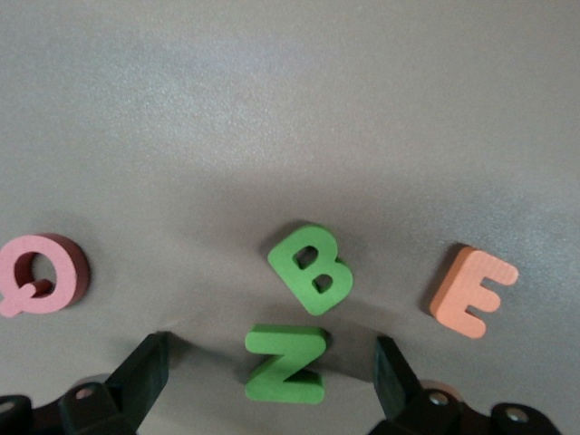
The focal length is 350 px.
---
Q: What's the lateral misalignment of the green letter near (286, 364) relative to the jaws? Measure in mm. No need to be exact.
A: right: 8 millimeters
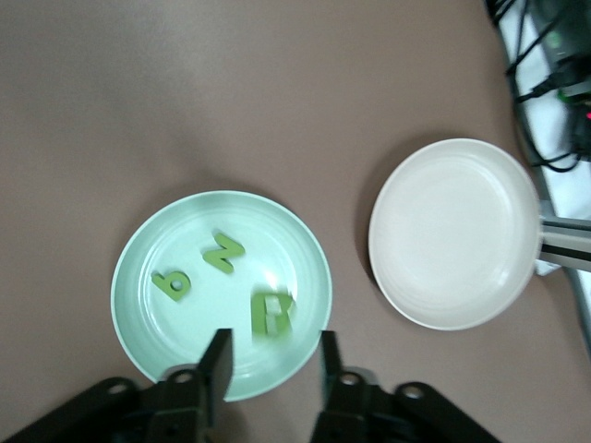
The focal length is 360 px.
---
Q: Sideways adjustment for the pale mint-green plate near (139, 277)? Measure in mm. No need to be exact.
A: left: 131 millimeters
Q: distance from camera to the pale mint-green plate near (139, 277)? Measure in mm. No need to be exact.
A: 314 millimeters
